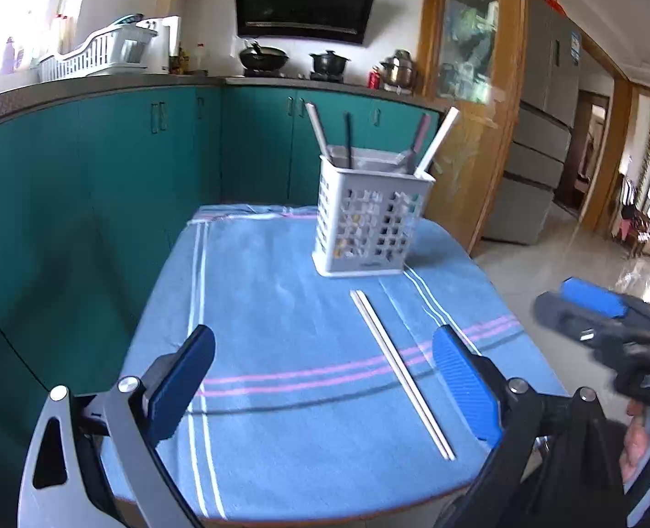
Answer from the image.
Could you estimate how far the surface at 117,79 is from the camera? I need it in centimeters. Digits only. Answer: 41.9
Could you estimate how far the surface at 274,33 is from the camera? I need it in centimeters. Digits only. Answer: 140.2
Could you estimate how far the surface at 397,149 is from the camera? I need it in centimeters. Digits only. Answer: 151.4
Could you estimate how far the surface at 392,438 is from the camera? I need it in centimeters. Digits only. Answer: 21.4
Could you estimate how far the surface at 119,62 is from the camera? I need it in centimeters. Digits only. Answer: 48.7
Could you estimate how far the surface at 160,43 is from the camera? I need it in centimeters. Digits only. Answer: 64.6
